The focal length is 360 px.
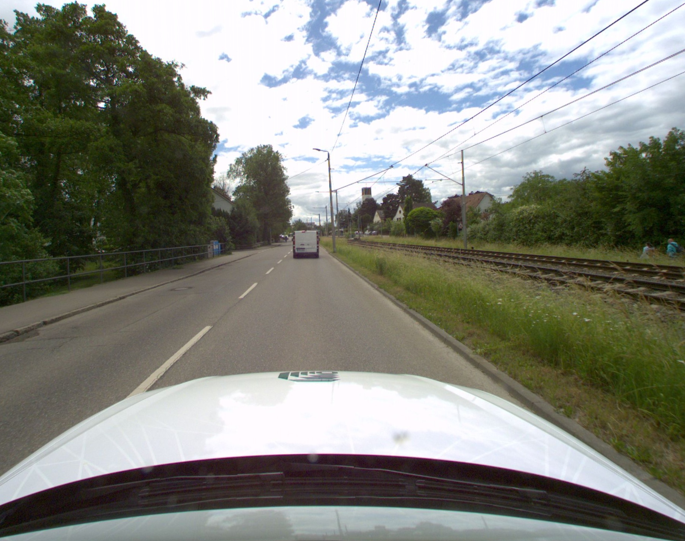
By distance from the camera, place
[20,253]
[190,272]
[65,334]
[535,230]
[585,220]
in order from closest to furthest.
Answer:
[65,334] < [20,253] < [190,272] < [585,220] < [535,230]

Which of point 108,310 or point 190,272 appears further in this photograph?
point 190,272

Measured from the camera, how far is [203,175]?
18.4 meters

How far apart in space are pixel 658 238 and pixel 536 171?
45954mm

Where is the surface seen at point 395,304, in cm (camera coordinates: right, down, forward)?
(109, 71, 833)

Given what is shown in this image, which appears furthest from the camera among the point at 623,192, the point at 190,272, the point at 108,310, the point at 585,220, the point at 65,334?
the point at 585,220

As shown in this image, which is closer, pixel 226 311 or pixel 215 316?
pixel 215 316

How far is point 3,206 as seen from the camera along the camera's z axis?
28.1ft

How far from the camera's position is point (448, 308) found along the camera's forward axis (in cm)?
718

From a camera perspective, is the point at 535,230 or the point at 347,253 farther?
the point at 535,230

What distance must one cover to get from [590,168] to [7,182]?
3553 cm

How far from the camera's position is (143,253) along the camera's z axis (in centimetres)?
1973

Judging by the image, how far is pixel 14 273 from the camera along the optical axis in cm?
943

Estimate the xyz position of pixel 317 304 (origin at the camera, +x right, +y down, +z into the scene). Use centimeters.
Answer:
(-62, 74, 826)

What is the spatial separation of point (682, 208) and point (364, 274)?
759 inches

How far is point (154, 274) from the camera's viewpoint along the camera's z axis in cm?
1661

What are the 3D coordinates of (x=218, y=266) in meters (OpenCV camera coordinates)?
(-7.68, -0.22, 21.60)

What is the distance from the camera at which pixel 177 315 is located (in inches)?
294

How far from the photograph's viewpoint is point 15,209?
31.4 feet

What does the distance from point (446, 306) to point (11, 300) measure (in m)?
11.5

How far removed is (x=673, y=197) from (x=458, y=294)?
21463 mm

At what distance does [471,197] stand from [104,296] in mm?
77785

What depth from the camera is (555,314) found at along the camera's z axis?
4.05m
